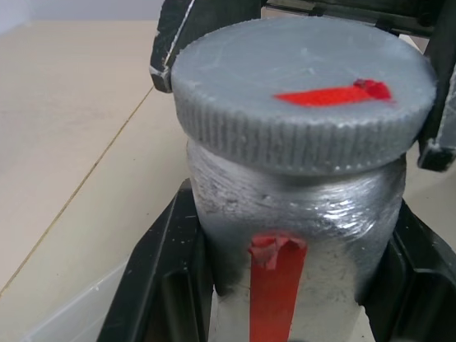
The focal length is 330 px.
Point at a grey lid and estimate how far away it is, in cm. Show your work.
Pixel: (331, 59)
Edges: (174, 95), (434, 95)
Apparent size = 434 - 174 = 260 px
Physical size ~ 4.4 cm
Depth = focal length * physical size / apparent size = 330 * 4.4 / 260 = 5.6 cm
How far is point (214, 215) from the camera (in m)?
0.06
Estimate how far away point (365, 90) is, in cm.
5.3
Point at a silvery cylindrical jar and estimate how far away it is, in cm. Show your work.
Pixel: (292, 255)
Edges: (192, 188), (404, 179)
Apparent size = sqrt((404 - 192)**2 + (188 - 179)**2) = 212 px
Physical size ~ 4.0 cm
Depth = focal length * physical size / apparent size = 330 * 4.0 / 212 = 6.2 cm
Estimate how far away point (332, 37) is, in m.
0.06
